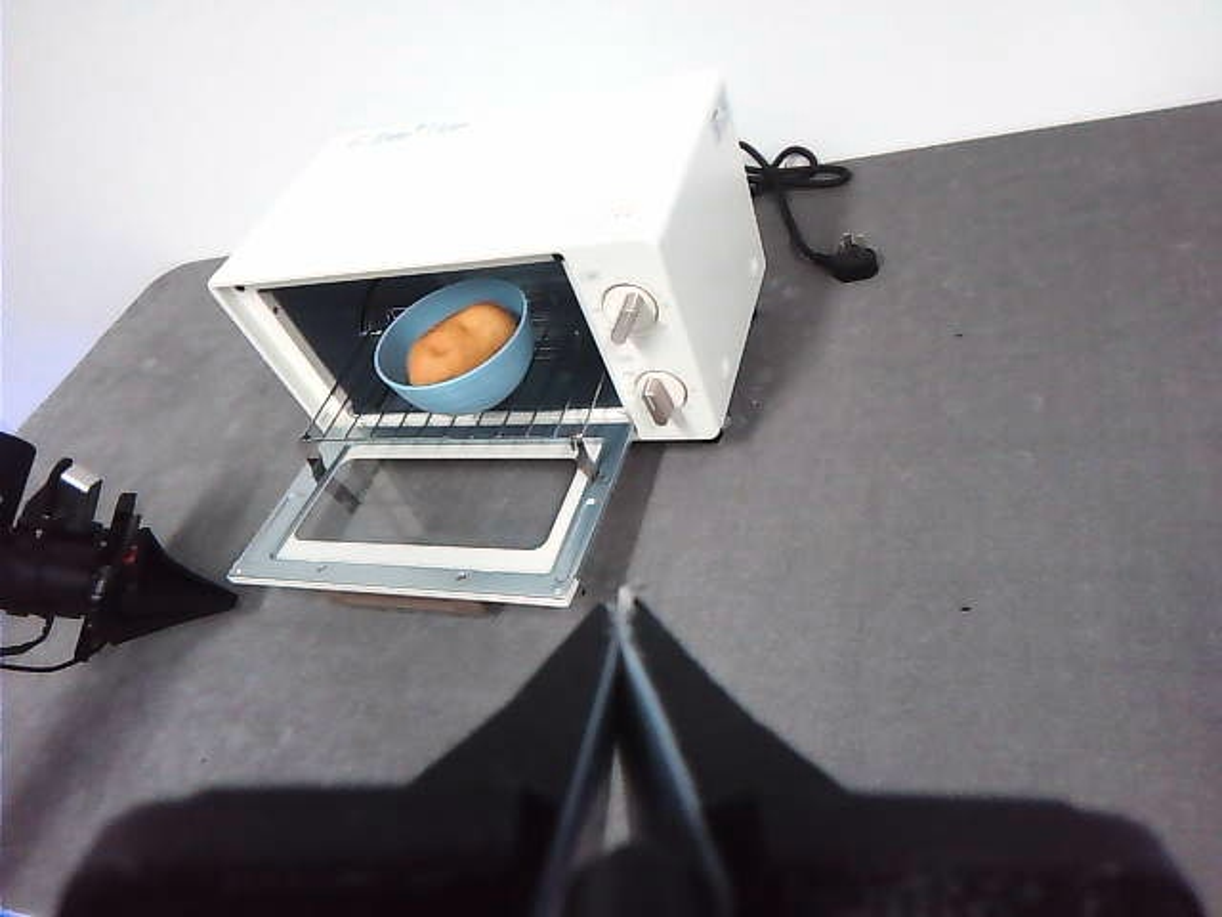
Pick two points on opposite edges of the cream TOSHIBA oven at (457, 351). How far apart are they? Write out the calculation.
Physical size ≈ 38.7 cm
Edges: (267, 364), (745, 333)
Size in the image = √((745 − 267)² + (364 − 333)²) = 479 px
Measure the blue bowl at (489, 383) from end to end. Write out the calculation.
Physical size ≈ 12.4 cm
Edges: (377, 346), (533, 346)
Size in the image = 533 − 377 = 156 px
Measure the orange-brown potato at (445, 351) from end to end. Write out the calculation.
Physical size ≈ 9.1 cm
Edges: (407, 375), (508, 314)
Size in the image = √((508 − 407)² + (375 − 314)²) = 118 px
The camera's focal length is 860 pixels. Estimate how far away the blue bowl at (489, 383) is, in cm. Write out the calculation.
Depth = focal length × physical size / size in the image = 860 × 12.4 / 156 = 68.4 cm
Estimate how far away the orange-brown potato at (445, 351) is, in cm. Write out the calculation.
Depth = focal length × physical size / size in the image = 860 × 9.1 / 118 = 66.3 cm
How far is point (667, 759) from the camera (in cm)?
8.7
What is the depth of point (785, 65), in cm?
82.3
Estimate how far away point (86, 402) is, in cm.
99.4
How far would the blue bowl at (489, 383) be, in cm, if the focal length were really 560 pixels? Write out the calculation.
Depth = focal length × physical size / size in the image = 560 × 12.4 / 156 = 44.5 cm
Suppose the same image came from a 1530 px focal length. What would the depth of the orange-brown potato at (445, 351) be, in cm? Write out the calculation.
Depth = focal length × physical size / size in the image = 1530 × 9.1 / 118 = 118.0 cm
